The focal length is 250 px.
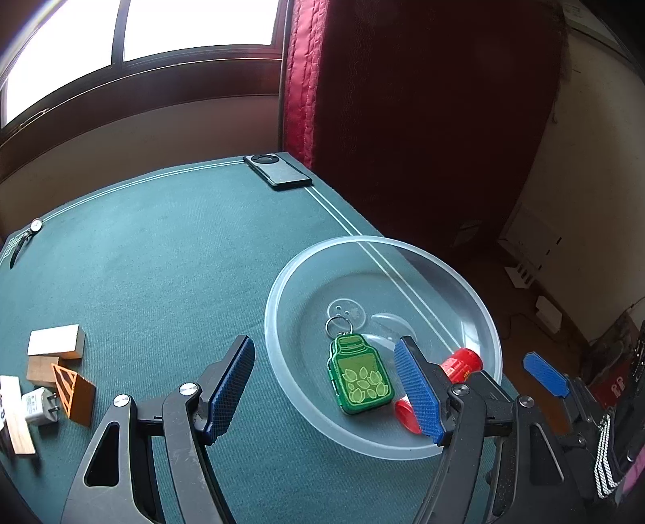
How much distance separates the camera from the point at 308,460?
134 millimetres

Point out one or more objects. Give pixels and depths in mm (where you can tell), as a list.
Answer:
- green jar-shaped keychain [360,375]: 172 mm
- clear plastic bowl [278,298]

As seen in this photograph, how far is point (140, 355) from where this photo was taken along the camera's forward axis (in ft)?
0.534

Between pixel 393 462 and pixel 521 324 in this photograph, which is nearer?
pixel 393 462

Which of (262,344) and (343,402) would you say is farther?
(262,344)

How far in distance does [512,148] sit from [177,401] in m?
1.431

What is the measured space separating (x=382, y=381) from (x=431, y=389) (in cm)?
10.8

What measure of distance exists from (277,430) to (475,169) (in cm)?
103.9

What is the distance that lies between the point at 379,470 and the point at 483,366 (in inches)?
5.50

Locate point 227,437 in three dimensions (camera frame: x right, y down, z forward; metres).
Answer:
(-0.069, 0.125, 0.136)

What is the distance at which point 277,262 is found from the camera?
0.902ft

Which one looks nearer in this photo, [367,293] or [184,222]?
[367,293]

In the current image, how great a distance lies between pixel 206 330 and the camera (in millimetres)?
197

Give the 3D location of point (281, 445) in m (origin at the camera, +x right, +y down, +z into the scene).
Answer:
(-0.029, 0.130, 0.140)

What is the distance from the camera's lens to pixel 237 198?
14.19 inches

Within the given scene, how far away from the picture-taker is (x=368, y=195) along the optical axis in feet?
1.985

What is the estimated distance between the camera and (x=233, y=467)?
0.120 m

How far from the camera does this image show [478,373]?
0.120 m
